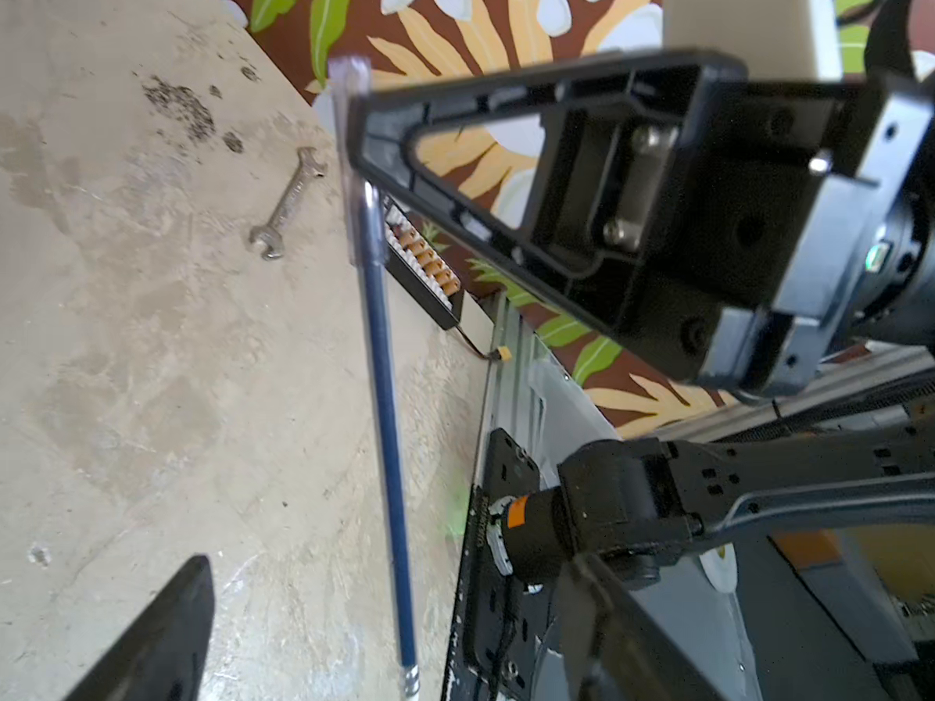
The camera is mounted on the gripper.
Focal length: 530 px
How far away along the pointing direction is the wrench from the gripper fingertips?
Estimated 12.7 inches.
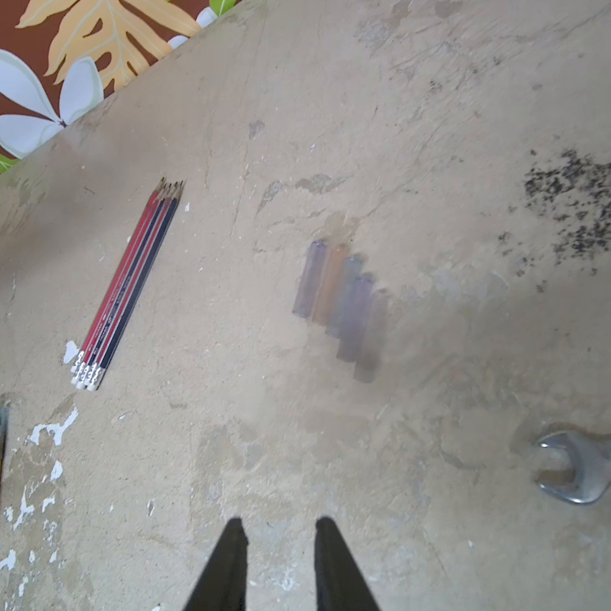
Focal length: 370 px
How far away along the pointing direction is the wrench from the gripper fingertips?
Estimated 1.8 inches.
